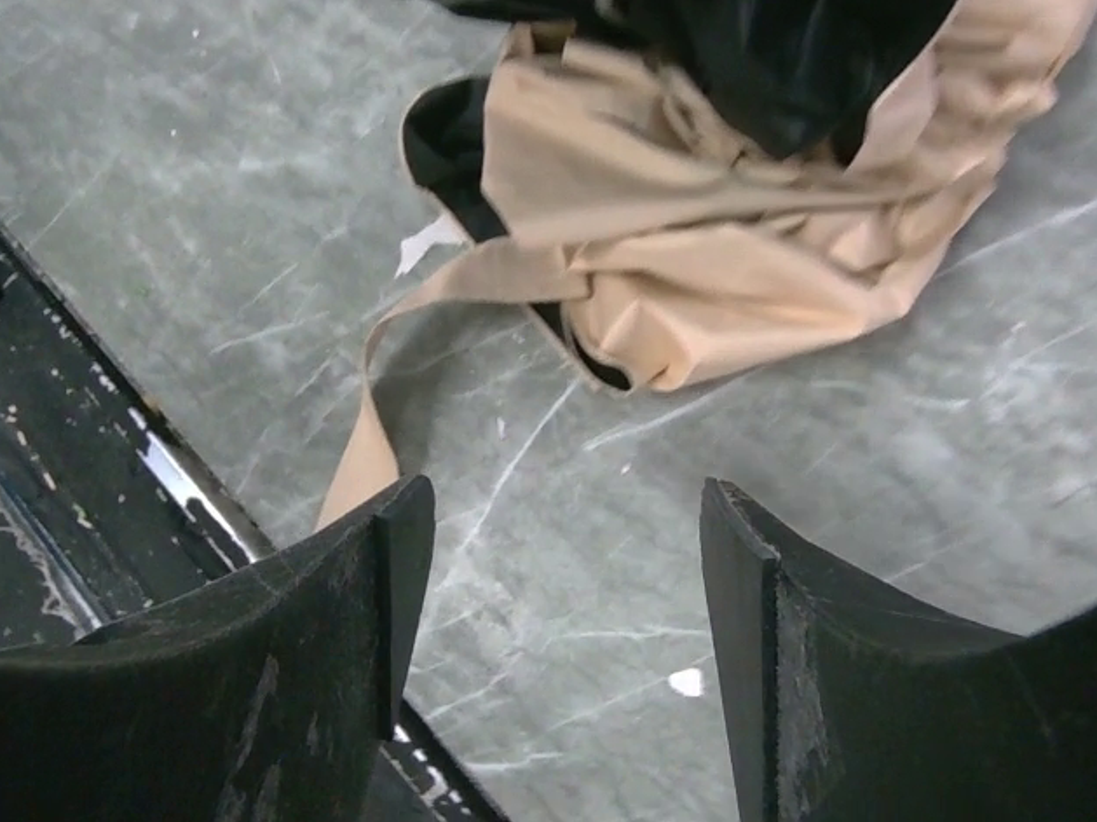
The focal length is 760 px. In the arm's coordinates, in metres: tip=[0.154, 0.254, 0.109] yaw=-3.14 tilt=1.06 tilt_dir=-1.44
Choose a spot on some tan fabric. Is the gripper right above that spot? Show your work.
Tan fabric: at (726, 259)
Where the gripper would land: (648, 516)
Error right in the picture ≈ 0.030 m
Error up in the picture ≈ 0.072 m
Picture right, in the arm's axes = (cos(yaw), sin(yaw)) = (cos(-3.14), sin(-3.14)) = (-1.000, -0.002)
Picture up, in the arm's axes = (-sin(yaw), cos(yaw)) = (0.002, -1.000)
Move = error right × picture right + error up × picture up = 0.030 × (-1.000, -0.002) + 0.072 × (0.002, -1.000) = (-0.030, -0.072) m
New position = tip + move = (0.154, 0.254) + (-0.030, -0.072) = (0.124, 0.182) m
Length of the move = √((-0.030)² + (-0.072)²) = 0.078 m
Lined up (within 0.02 m)? 0.078 ≥ 0.02, so no
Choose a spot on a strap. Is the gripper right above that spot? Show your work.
Strap: at (501, 273)
Where the gripper would land: (648, 516)
Error right in the picture ≈ -0.041 m
Error up in the picture ≈ 0.076 m
Picture right, in the arm's axes = (cos(yaw), sin(yaw)) = (cos(-3.14), sin(-3.14)) = (-1.000, -0.002)
Picture up, in the arm's axes = (-sin(yaw), cos(yaw)) = (0.002, -1.000)
Move = error right × picture right + error up × picture up = -0.041 × (-1.000, -0.002) + 0.076 × (0.002, -1.000) = (0.041, -0.076) m
New position = tip + move = (0.154, 0.254) + (0.041, -0.076) = (0.195, 0.178) m
Length of the move = √(0.041² + (-0.076)²) = 0.086 m
Lined up (within 0.02 m)? 0.086 ≥ 0.02, so no
